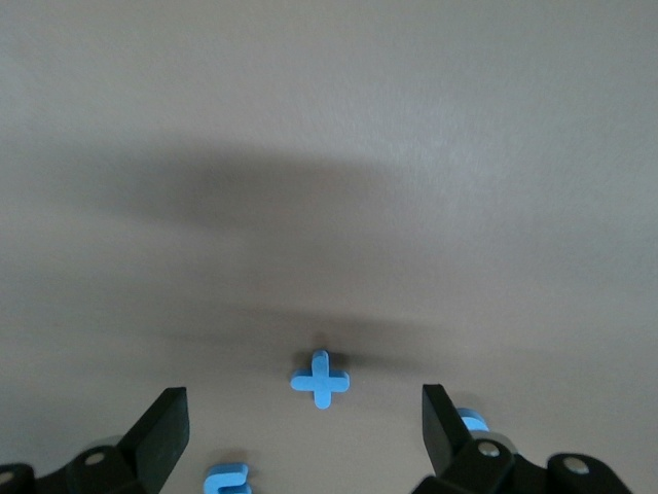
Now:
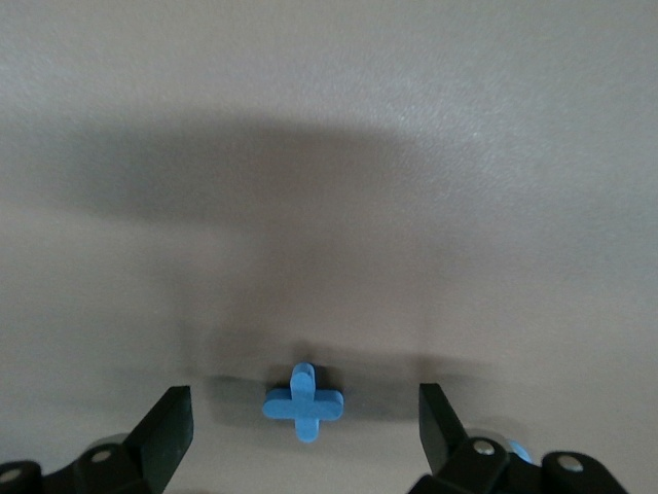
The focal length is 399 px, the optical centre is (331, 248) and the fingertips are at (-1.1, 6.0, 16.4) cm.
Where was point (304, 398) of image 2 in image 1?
[321, 375]
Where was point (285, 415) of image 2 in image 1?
[307, 388]
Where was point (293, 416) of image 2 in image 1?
[313, 388]
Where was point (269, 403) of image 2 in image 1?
[295, 379]
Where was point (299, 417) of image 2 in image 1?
[317, 389]
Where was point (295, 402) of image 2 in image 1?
[314, 378]
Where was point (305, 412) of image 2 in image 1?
[322, 385]
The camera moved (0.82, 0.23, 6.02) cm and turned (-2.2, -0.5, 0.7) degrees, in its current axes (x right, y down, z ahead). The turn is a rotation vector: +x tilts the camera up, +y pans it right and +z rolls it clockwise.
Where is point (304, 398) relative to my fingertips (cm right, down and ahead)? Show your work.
In image 1: (321, 375)
Lens distortion: small
Without the rotation = (321, 375) rotated by (2.2, 0.5, -0.7) degrees = (326, 358)
Parallax in y = 358 − 398 = -40 px
Pixels from centre = 358 − 248 = 110 px
Depth = (focal length × move down − pixels from centre × move ahead) ÷ parallax = (399 × 0.23 − 110 × 6.02) ÷ (-40) = (91.77 − 662.2) ÷ (-40) = -570.43 ÷ (-40) = 14.3 cm
Right of the camera = (x − centre x) × depth ÷ focal length = (304 − 331) × 14.3 ÷ 399 = -1.0 cm
Down from the camera = (y − centre y) × depth ÷ focal length = (398 − 248) × 14.3 ÷ 399 = 5.4 cm
From the fingertips = (right, down, depth) − fingertips = (-1.0, 5.4, 14.3) − (-1.1, 6.0, 16.4) = (0.1, -0.6, -2.1) cm
Between the fingers? yes
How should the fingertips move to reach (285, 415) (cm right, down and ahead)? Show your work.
In image 1: (307, 388)
Lens distortion: small
Without the rotation = (307, 388) rotated by (2.2, 0.5, -0.7) degrees = (312, 371)
Parallax in y = 371 − 415 = -44 px
Pixels from centre = 371 − 248 = 123 px
Depth = (focal length × move down − pixels from centre × move ahead) ÷ parallax = (399 × 0.23 − 123 × 6.02) ÷ (-44) = (91.77 − 740.46) ÷ (-44) = -648.69 ÷ (-44) = 14.7 cm
Right of the camera = (x − centre x) × depth ÷ focal length = (285 − 331) × 14.7 ÷ 399 = -1.7 cm
Down from the camera = (y − centre y) × depth ÷ focal length = (415 − 248) × 14.7 ÷ 399 = 6.2 cm
From the fingertips = (right, down, depth) − fingertips = (-1.7, 6.2, 14.7) − (-1.1, 6.0, 16.4) = (-0.6, 0.2, -1.7) cm
Between the fingers? yes
